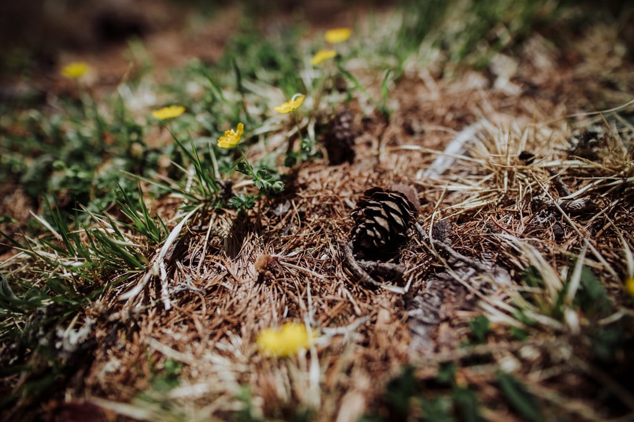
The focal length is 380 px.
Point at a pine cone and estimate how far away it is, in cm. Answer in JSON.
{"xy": [381, 220], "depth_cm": 15.9}
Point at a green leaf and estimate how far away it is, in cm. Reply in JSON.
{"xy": [519, 397], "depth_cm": 11.3}
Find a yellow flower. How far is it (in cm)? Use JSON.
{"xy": [285, 340], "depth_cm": 12.9}
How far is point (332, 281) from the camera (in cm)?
16.3
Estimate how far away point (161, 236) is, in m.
0.178
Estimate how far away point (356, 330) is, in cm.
14.6
